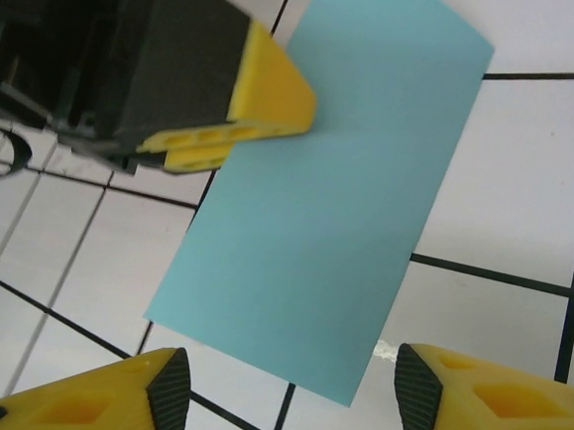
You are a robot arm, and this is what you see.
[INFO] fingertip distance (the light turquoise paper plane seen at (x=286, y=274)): 6 cm
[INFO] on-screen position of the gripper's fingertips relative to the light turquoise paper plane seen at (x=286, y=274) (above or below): below
